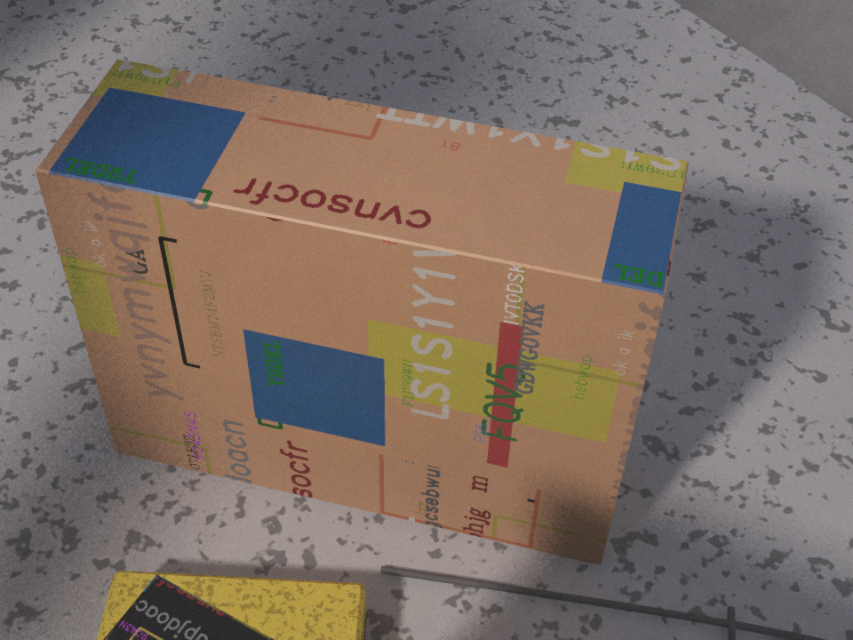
The camera is separated from the point at (733, 627) by 48.8 centimetres.
The camera sees the point at (537, 521) at a depth of 49.7 centimetres.
Seen from the camera, the point at (96, 347) lies at a depth of 48.8 centimetres.
